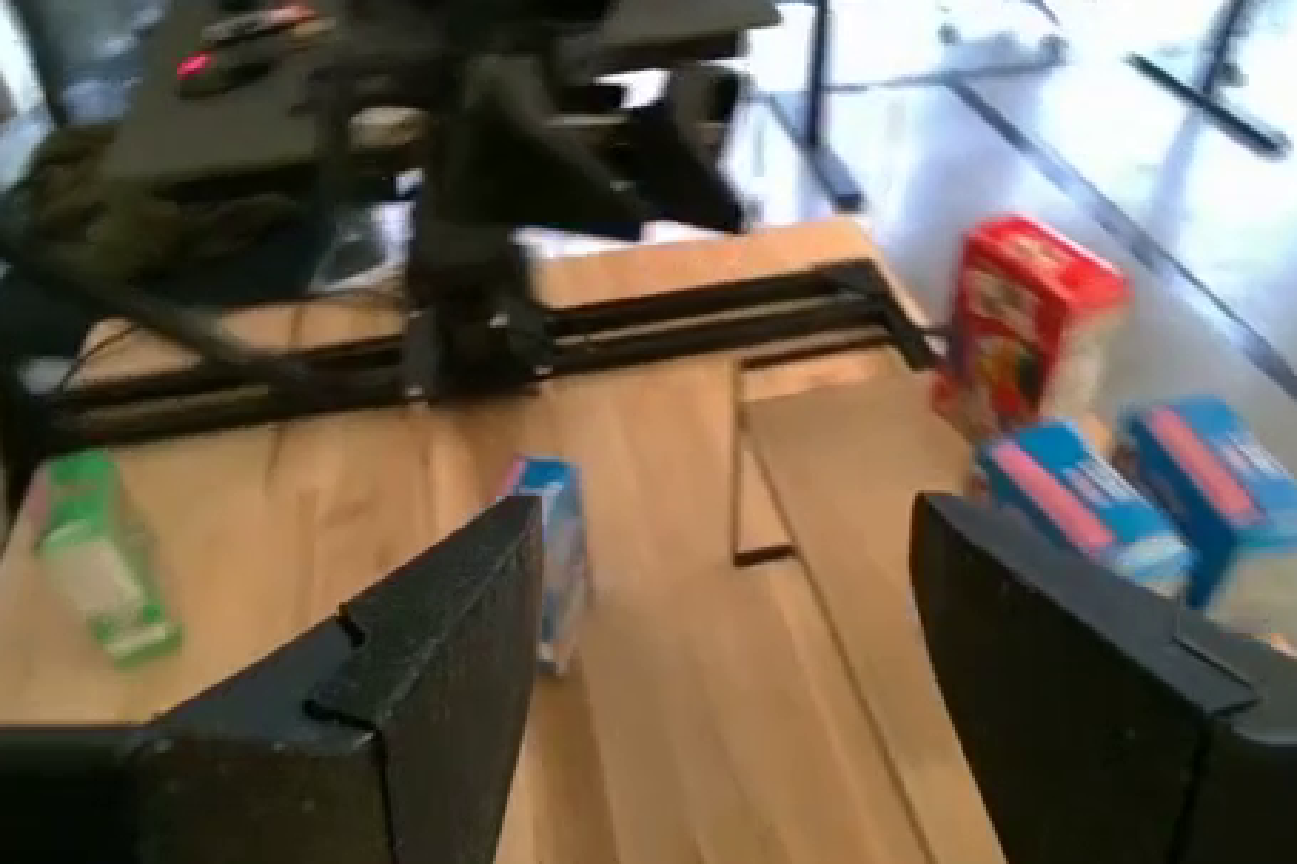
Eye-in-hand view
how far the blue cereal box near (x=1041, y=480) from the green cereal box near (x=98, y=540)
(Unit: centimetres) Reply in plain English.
The distance separating the blue cereal box near (x=1041, y=480) and the green cereal box near (x=98, y=540) is roughly 50.6 cm.
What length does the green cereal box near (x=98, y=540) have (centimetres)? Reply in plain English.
The overall length of the green cereal box near (x=98, y=540) works out to 14.1 cm.
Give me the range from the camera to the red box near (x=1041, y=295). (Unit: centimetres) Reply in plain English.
The depth of the red box near (x=1041, y=295) is 43.8 cm.
